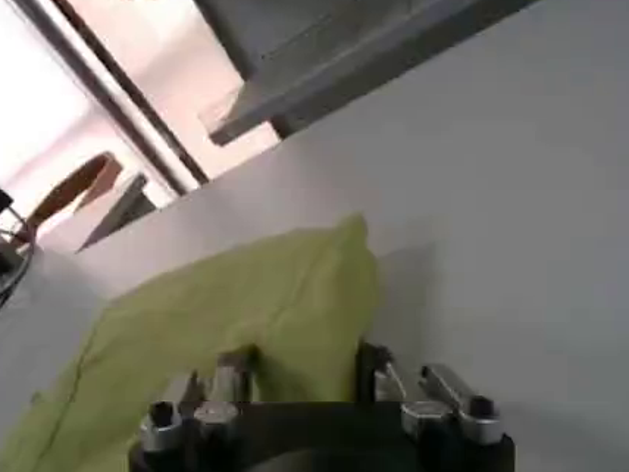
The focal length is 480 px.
Operator: What is the depth value of pixel (9, 308)? Answer in cm. Tell me briefly.
Robot: The z-distance from the camera to pixel (9, 308) is 69.4 centimetres.
Operator: How far is pixel (9, 308) from pixel (65, 113)? Answer in cm. Tell me briefly.
Robot: The distance separating pixel (9, 308) and pixel (65, 113) is roughly 144.4 centimetres.
Operator: What's the as-the-crow-flies distance from pixel (397, 188) to pixel (138, 156)? Answer in cm. Tell me briefly.
Robot: The vector from pixel (397, 188) to pixel (138, 156) has a length of 179.1 centimetres.
Operator: Measure how far pixel (418, 262) and pixel (284, 24) are from each other. Answer in cm. Tell me briefly.
Robot: The direct distance between pixel (418, 262) and pixel (284, 24) works out to 116.7 centimetres.
Operator: I want to know how far pixel (418, 262) is from the camera. Answer in cm. Tell me briefly.
Robot: Pixel (418, 262) is at a depth of 25.7 centimetres.
Operator: how much further is pixel (138, 156) than pixel (397, 188) from the cam
Answer in cm. Tell me briefly.
Robot: From the viewpoint, pixel (138, 156) is farther than pixel (397, 188) by approximately 159.2 centimetres.
Operator: In this picture, how far from the camera is pixel (65, 113)? Answer in cm. Tell me briefly.
Robot: Measured from the camera, pixel (65, 113) is 189.2 centimetres away.
Operator: Give me the depth of pixel (434, 205). Answer in cm. Tell me briefly.
Robot: Seen from the camera, pixel (434, 205) lies at a depth of 28.9 centimetres.
